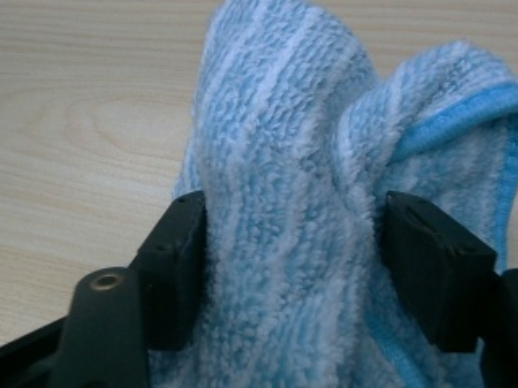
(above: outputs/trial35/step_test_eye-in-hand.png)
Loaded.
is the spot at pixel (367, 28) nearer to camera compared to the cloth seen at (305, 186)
no
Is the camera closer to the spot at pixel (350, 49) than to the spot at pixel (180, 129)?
yes
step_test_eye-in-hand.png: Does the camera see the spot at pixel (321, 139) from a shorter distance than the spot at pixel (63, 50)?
yes
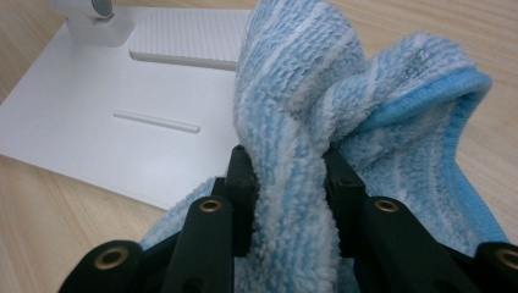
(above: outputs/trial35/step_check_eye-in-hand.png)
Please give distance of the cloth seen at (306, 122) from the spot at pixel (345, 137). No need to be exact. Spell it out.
two centimetres
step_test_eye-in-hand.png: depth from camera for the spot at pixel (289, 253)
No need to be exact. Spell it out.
seven centimetres
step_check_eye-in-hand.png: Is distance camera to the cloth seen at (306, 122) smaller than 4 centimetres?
no
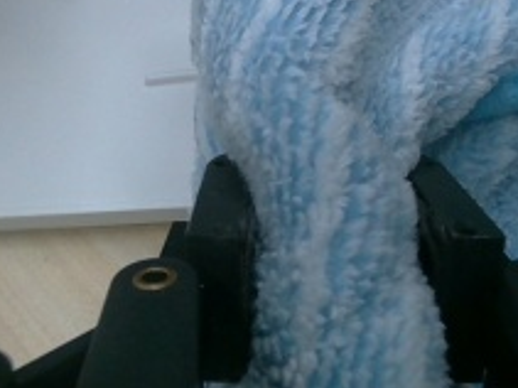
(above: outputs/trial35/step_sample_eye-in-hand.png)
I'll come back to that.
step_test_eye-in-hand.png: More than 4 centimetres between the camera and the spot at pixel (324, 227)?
yes
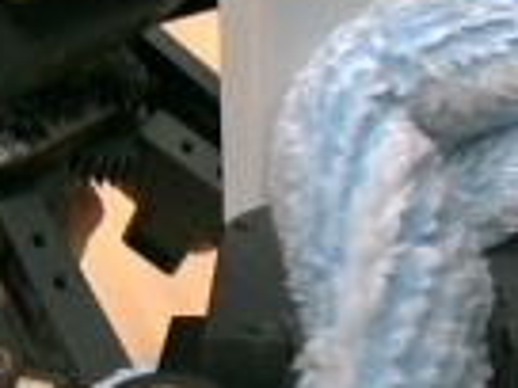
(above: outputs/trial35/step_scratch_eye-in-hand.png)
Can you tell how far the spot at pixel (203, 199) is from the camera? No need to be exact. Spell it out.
twenty centimetres
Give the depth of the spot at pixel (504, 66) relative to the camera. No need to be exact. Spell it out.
eight centimetres
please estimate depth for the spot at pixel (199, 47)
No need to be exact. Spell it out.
fifty-six centimetres
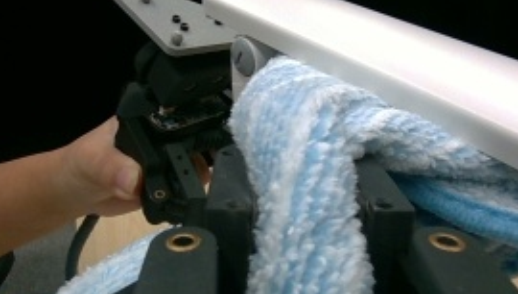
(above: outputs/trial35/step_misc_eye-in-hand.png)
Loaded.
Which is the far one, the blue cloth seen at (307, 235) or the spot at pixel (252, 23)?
the spot at pixel (252, 23)
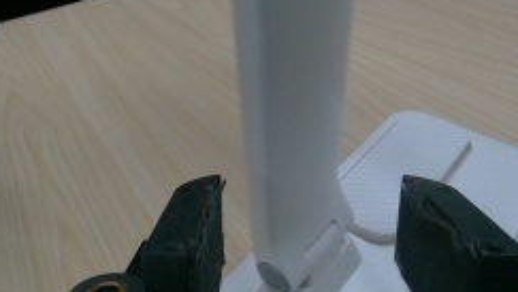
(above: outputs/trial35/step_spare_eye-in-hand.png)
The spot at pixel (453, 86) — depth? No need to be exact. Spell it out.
thirty centimetres
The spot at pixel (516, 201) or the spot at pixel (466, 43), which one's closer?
the spot at pixel (516, 201)
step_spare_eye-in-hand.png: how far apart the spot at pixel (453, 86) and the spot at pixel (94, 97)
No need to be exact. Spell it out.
twenty-four centimetres
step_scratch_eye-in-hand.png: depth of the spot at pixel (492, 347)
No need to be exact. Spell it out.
eight centimetres
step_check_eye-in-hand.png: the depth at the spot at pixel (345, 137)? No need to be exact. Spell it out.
nine centimetres
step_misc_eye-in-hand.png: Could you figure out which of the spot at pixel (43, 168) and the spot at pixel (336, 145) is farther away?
the spot at pixel (43, 168)
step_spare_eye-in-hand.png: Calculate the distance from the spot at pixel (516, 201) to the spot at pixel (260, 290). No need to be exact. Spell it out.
thirteen centimetres
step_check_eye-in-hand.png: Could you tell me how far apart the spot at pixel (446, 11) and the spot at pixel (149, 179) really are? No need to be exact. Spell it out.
nineteen centimetres
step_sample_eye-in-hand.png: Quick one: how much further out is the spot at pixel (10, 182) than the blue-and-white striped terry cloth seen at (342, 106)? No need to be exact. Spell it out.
eight centimetres
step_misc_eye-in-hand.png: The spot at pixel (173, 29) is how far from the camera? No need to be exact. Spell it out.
twenty-one centimetres
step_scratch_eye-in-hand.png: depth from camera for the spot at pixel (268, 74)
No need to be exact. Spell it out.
ten centimetres
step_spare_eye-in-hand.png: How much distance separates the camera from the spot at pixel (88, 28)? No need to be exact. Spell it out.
forty-two centimetres
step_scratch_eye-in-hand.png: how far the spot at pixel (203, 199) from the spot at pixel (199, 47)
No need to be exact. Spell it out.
thirty-eight centimetres
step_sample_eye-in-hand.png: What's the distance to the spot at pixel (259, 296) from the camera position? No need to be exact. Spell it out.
seven centimetres
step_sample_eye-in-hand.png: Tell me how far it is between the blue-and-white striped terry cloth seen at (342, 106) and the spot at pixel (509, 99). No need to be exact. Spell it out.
three centimetres
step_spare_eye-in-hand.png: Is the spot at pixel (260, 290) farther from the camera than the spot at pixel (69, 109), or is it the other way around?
the spot at pixel (69, 109)
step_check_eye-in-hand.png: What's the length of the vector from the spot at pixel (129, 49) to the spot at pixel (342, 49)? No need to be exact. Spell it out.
sixteen centimetres
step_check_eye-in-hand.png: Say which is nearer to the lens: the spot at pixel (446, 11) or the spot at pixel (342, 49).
the spot at pixel (342, 49)
